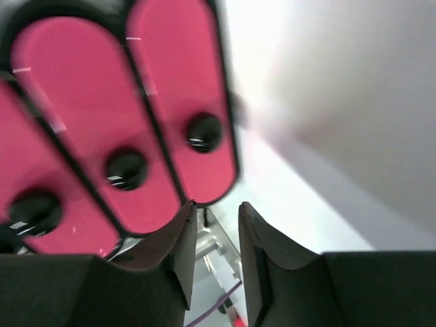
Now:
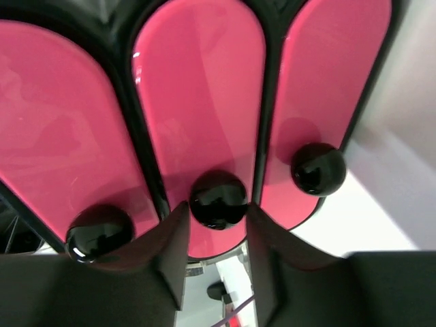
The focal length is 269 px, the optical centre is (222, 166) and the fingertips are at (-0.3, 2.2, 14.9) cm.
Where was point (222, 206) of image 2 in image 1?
[131, 172]
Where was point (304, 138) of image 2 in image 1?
[188, 110]
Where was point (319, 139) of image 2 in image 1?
[202, 109]
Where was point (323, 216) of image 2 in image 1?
[249, 185]
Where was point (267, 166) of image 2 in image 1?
[166, 137]
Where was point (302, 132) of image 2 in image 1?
[183, 105]
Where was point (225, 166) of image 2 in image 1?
[127, 142]
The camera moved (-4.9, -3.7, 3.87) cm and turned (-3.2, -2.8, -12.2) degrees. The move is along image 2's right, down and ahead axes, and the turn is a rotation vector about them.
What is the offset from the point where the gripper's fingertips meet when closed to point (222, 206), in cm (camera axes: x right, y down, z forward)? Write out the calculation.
Same point in image 1: (131, 172)
Lens distortion: small
Corrected for the turn = (131, 172) rotated by (3.2, 2.8, 12.2) degrees = (147, 139)
Disparity in x = 147 - 222 = -75 px
Pixels from centre = 147 - 222 = -75 px
Depth = (focal length * move right - pixels from centre * move ahead) / disparity = (269 * (-4.9) - (-75) * 3.87) / (-75) = (-1318.1 - (-290.25)) / (-75) = -1027.85 / (-75) = 13.7 cm
Right of the camera = (x - centre x) * depth / focal length = (222 - 222) * 13.7 / 269 = 0.0 cm
Down from the camera = (y - centre y) * depth / focal length = (206 - 166) * 13.7 / 269 = 2.0 cm
From the fingertips = (right, down, depth) - fingertips = (0.0, 2.0, 13.7) - (-0.3, 2.2, 14.9) = (0.3, -0.2, -1.2) cm
Is that point where the fingertips would close? yes
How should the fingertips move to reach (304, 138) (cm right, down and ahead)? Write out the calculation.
Same point in image 1: (188, 110)
Lens distortion: small
Corrected for the turn = (188, 110) rotated by (3.2, 2.8, 12.2) degrees = (215, 90)
Disparity in x = 215 - 304 = -89 px
Pixels from centre = 215 - 222 = -7 px
Depth = (focal length * move right - pixels from centre * move ahead) / disparity = (269 * (-4.9) - (-7) * 3.87) / (-89) = (-1318.1 - (-27.09)) / (-89) = -1291.01 / (-89) = 14.5 cm
Right of the camera = (x - centre x) * depth / focal length = (304 - 222) * 14.5 / 269 = 4.4 cm
Down from the camera = (y - centre y) * depth / focal length = (138 - 166) * 14.5 / 269 = -1.5 cm
From the fingertips = (right, down, depth) - fingertips = (4.4, -1.5, 14.5) - (-0.3, 2.2, 14.9) = (4.7, -3.7, -0.4) cm
Is that point where the fingertips would close? no
